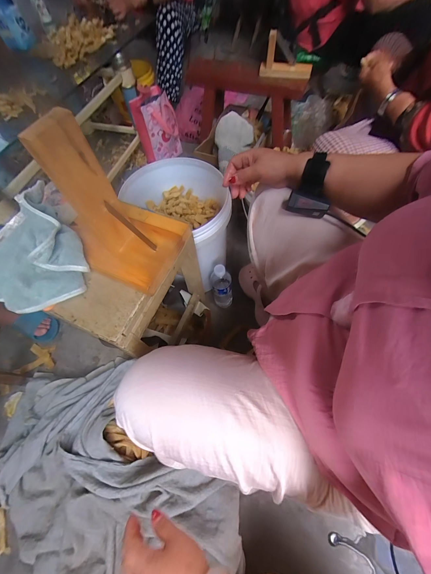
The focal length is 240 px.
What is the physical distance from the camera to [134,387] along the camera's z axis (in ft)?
0.976

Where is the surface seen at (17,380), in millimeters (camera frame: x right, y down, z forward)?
(-598, 283, 750)

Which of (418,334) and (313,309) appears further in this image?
(313,309)

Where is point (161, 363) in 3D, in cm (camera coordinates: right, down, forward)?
(-7.0, 10.0, 31.8)

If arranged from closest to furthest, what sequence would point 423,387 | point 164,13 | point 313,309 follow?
point 423,387 → point 313,309 → point 164,13

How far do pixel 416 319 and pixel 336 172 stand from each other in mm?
293

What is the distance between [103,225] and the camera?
364 mm

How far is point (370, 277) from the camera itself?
0.215 metres

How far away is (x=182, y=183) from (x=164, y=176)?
5.8 cm

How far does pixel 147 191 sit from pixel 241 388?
2.218ft

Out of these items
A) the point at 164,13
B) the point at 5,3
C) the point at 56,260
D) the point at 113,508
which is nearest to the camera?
the point at 56,260

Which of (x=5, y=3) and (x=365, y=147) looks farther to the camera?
(x=5, y=3)

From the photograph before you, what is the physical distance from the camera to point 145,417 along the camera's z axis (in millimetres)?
285

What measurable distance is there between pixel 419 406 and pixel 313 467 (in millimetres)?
211

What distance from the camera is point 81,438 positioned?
62.7 cm

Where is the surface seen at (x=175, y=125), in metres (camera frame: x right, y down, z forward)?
(-0.187, -0.767, 1.143)

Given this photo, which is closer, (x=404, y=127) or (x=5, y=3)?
(x=404, y=127)

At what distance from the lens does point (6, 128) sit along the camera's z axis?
0.663m

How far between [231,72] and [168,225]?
2.257ft

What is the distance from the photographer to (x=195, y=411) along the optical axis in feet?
0.946

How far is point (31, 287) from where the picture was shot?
0.385m

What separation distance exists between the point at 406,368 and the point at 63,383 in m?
0.871

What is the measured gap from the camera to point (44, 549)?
595 mm
